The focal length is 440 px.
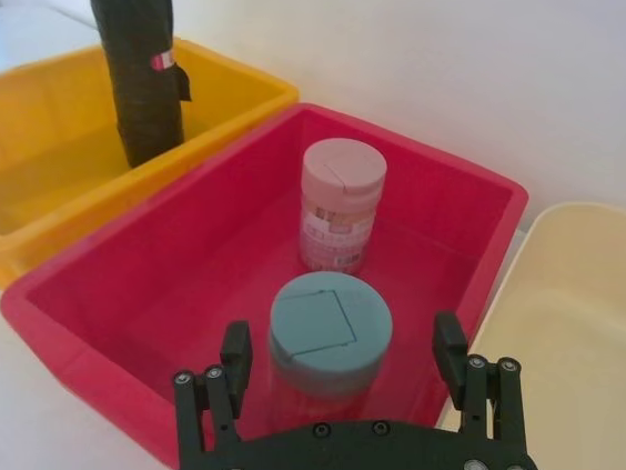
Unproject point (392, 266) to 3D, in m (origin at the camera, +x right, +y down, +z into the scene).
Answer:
(0.055, 0.021, 0.300)

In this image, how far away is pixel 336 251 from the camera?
26.7cm

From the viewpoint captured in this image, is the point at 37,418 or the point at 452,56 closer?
the point at 37,418

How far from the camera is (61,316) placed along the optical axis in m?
0.210

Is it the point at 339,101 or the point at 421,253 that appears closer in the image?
the point at 421,253

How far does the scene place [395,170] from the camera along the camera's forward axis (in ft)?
0.991

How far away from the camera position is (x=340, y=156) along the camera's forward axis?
0.238 m

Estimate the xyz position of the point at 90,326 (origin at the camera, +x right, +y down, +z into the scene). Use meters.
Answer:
(-0.117, 0.048, 0.230)

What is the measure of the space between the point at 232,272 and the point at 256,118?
0.109m

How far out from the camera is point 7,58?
500 millimetres

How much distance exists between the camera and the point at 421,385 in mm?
241

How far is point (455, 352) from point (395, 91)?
0.263 metres

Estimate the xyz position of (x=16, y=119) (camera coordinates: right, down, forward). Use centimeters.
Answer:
(-23.5, -9.1, 34.8)

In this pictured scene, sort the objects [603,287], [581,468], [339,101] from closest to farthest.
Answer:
[581,468]
[603,287]
[339,101]

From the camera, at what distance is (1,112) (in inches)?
13.32

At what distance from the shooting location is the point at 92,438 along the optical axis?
213mm

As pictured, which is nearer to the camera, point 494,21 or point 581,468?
point 581,468

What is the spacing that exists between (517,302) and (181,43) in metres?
0.328

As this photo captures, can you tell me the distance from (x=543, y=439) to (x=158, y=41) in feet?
1.087

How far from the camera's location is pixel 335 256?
0.887 ft

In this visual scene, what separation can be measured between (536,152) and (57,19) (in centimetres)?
60.4

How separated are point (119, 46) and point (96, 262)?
157mm

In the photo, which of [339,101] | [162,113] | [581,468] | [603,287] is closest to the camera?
[581,468]
